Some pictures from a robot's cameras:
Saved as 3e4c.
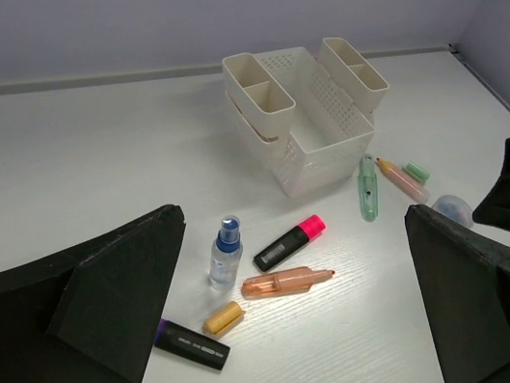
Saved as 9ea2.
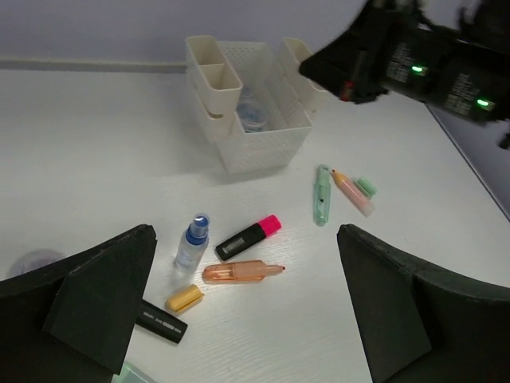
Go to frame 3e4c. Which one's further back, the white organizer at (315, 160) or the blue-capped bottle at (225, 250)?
the white organizer
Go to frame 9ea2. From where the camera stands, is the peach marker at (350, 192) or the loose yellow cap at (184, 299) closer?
the loose yellow cap
